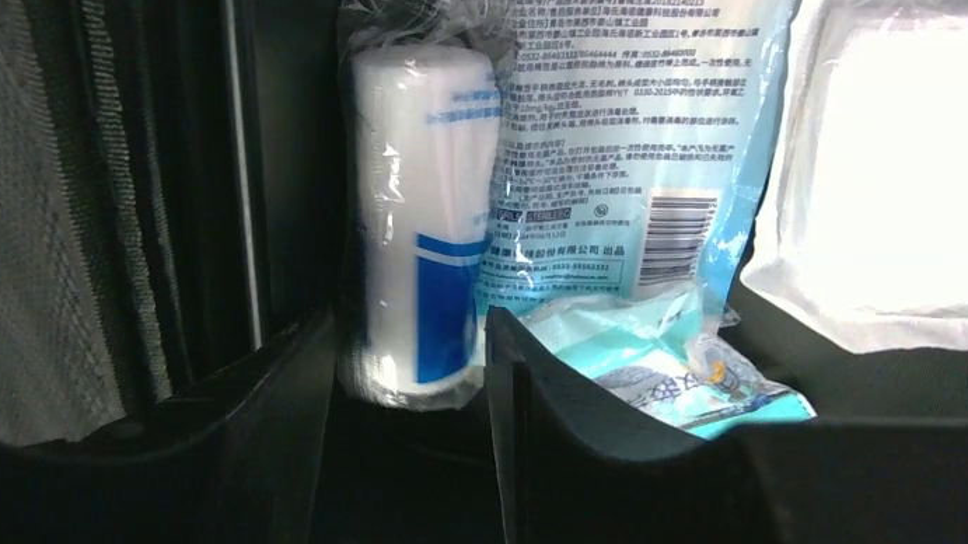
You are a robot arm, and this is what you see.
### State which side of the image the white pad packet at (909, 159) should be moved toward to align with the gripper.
left

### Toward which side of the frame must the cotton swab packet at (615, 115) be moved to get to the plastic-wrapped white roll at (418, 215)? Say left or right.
left

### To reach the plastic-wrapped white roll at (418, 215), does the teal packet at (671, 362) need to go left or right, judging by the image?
left

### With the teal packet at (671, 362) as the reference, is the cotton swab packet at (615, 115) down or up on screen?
up

